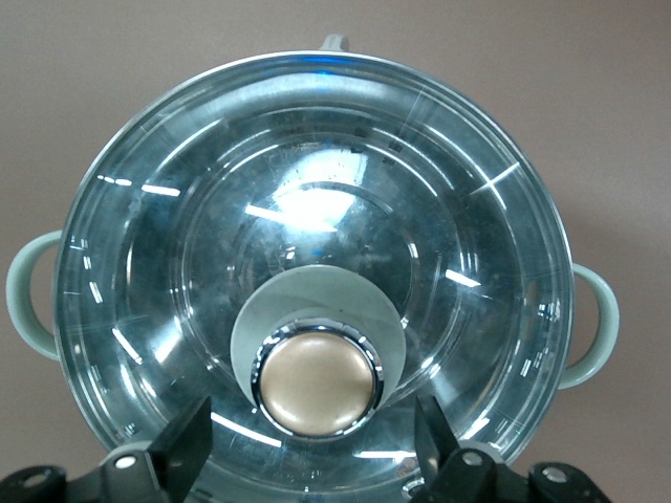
the tan knob at (317, 383) distance from the grey side handle at (609, 323): 17.0 centimeters
the tan knob breadth: 3.9 centimeters
camera range to the grey side handle: 21.3 centimeters
